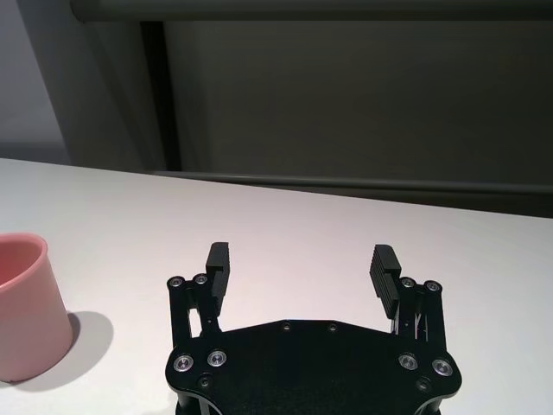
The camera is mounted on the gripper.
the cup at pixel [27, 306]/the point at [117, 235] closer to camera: the cup at pixel [27, 306]
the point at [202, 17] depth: 0.61 metres
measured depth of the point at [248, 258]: 0.34 metres
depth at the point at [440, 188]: 0.72 metres
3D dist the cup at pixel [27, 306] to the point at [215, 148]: 0.80 metres
